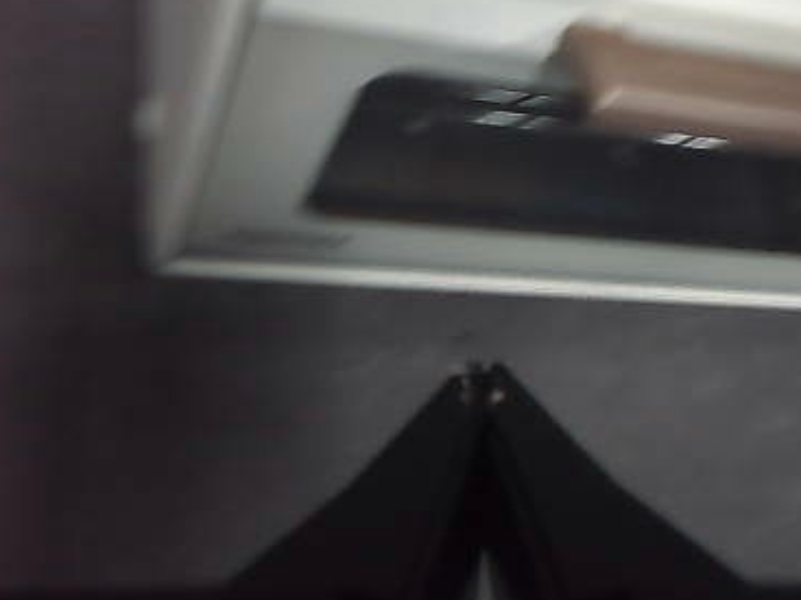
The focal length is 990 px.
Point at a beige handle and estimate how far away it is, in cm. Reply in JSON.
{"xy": [636, 86], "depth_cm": 24.6}
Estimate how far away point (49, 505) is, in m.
0.33
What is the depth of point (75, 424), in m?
0.34
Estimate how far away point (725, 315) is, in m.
0.47
